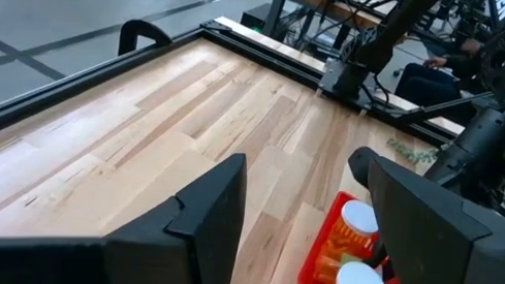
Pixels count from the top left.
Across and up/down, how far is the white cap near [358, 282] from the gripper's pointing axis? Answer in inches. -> 2.3 inches right; 7.6 inches down
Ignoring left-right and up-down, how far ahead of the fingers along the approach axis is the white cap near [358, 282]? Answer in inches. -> approximately 5.4 inches
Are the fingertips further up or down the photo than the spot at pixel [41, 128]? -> down
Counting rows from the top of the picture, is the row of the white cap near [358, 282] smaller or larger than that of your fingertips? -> larger
